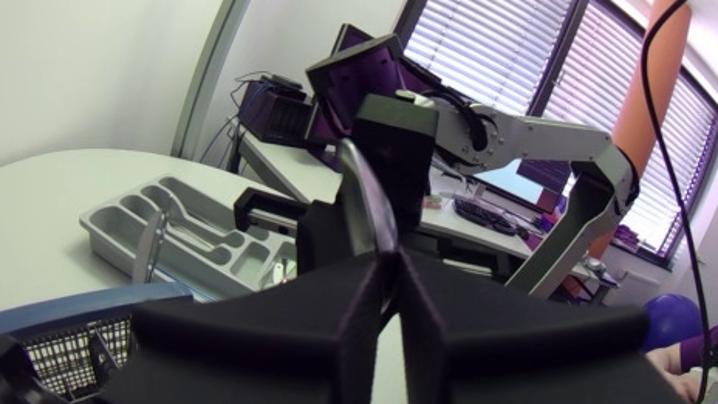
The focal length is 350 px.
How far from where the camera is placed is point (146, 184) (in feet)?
1.916

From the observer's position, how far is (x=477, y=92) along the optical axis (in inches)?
91.09

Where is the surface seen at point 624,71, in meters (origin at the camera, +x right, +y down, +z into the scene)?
(2.194, -1.027, 2.145)

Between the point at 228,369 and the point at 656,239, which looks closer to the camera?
the point at 228,369

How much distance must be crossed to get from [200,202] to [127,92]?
0.499 m

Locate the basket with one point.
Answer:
[50, 352]

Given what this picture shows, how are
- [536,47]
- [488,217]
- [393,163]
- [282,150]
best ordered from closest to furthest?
[393,163]
[282,150]
[488,217]
[536,47]

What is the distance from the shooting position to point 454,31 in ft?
7.104

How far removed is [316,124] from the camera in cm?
125.5

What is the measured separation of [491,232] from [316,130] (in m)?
0.889

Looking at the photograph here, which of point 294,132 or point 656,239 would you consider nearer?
point 294,132

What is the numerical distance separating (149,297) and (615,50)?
3.181m

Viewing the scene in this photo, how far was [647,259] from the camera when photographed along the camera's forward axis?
95.12 inches

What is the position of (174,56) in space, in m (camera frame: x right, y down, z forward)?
(-0.637, -0.467, 0.993)

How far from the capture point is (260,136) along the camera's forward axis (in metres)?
1.345

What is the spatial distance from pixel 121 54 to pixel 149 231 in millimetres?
757

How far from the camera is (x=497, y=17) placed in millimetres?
2119

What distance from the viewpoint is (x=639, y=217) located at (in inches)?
95.01

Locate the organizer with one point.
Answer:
[180,222]
